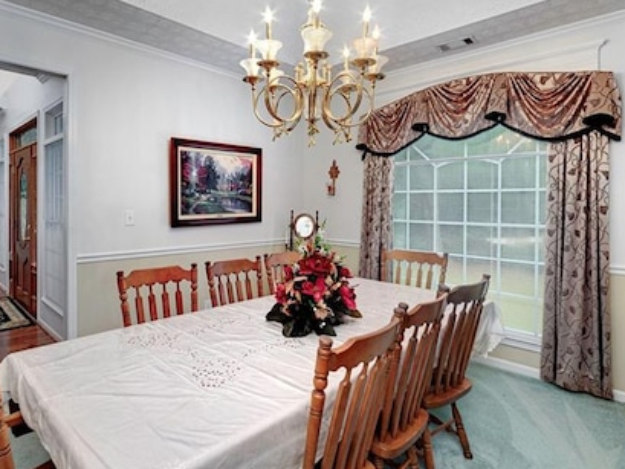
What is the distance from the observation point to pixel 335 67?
13.6 feet

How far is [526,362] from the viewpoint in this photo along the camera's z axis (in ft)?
11.5

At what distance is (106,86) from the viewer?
2890 millimetres

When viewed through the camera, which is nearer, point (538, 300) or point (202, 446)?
point (202, 446)

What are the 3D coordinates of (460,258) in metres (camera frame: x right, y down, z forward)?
(1.29, 0.20, 3.83)

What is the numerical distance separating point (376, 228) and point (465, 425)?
1839 millimetres

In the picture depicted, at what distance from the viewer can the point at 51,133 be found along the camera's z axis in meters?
3.59

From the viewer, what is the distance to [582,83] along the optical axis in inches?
118

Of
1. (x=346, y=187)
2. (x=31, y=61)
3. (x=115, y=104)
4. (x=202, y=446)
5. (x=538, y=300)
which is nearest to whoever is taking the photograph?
(x=202, y=446)

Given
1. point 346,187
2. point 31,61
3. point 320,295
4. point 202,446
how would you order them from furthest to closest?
point 346,187
point 31,61
point 320,295
point 202,446

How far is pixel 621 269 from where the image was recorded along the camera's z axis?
311 cm

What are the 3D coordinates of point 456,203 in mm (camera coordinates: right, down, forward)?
(1263, -294, 3812)

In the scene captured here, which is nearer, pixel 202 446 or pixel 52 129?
pixel 202 446

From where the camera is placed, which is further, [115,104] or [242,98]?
[242,98]

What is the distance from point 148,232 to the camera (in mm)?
3283

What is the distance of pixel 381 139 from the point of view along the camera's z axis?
3.95 metres

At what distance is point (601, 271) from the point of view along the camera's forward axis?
3077 millimetres

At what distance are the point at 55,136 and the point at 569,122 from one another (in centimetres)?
425

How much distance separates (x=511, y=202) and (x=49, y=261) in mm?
4303

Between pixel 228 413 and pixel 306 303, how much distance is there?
0.80m

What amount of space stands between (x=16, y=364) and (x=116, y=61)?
98.1 inches

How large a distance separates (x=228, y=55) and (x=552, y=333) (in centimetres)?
346

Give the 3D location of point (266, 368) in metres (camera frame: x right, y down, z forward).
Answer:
(-0.19, 0.52, 1.55)
